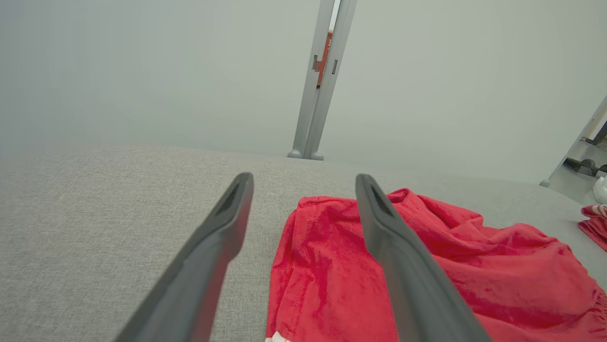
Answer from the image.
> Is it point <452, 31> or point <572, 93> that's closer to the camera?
point <452, 31>
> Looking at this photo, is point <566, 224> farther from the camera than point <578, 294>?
Yes.
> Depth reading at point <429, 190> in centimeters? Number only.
42.1
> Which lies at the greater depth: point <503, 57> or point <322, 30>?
point <503, 57>
